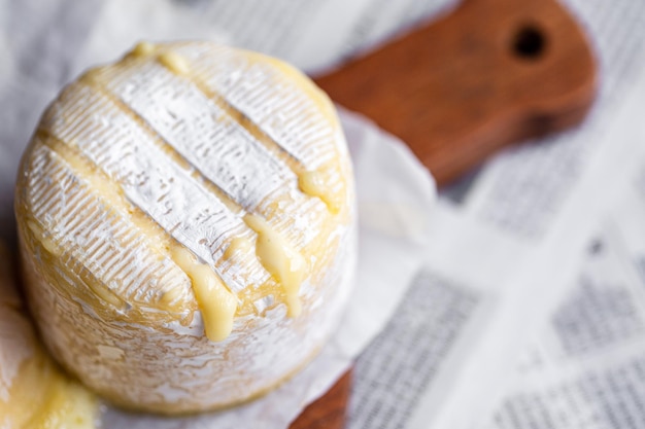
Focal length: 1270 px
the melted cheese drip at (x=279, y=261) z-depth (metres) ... 0.284
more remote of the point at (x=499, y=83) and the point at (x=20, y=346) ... point at (x=499, y=83)
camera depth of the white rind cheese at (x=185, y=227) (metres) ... 0.288
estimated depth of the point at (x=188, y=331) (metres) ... 0.283
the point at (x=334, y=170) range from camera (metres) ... 0.302
